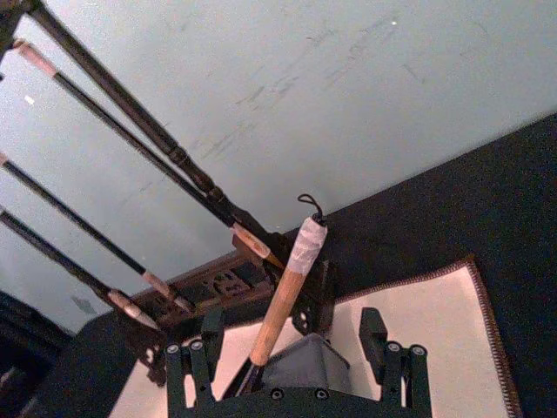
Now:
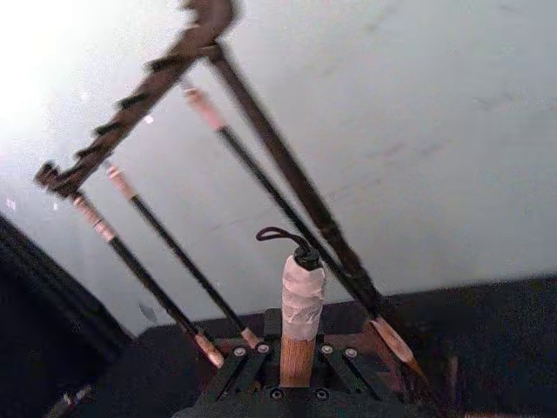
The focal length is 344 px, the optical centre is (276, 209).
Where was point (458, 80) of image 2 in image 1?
[289, 22]
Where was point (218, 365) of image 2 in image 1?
[136, 316]
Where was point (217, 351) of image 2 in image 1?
[132, 304]
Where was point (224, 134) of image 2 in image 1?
[60, 79]
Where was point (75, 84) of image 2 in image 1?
out of view
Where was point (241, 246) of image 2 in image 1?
[152, 213]
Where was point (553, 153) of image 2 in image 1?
[375, 77]
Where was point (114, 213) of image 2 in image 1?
[20, 207]
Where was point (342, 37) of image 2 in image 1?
out of view
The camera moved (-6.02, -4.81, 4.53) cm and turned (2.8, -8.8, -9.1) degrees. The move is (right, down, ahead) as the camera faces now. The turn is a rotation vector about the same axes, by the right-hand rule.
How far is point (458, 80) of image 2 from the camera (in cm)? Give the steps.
In image 1: (289, 22)
Lens distortion: small
Corrected for the turn = (289, 22) rotated by (-2.8, 8.8, 9.1) degrees = (370, 48)
Shift in x = 370 - 458 = -88 px
Pixels from centre = 370 - 276 = 94 px
Depth = (focal length * move right - pixels from centre * move ahead) / shift = (344 * (-6.02) - 94 * 4.53) / (-88) = (-2070.88 - 425.82) / (-88) = -2496.7 / (-88) = 28.4 cm
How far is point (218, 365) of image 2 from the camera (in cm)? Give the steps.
In image 1: (136, 316)
Lens distortion: small
Corrected for the turn = (136, 316) rotated by (-2.8, 8.8, 9.1) degrees = (177, 310)
Shift in y = 310 - 365 = -55 px
Pixels from centre = 310 - 209 = 101 px
Depth = (focal length * move down - pixels from centre * move ahead) / shift = (344 * (-4.81) - 101 * 4.53) / (-55) = (-1654.64 - 457.53) / (-55) = -2112.17 / (-55) = 38.4 cm
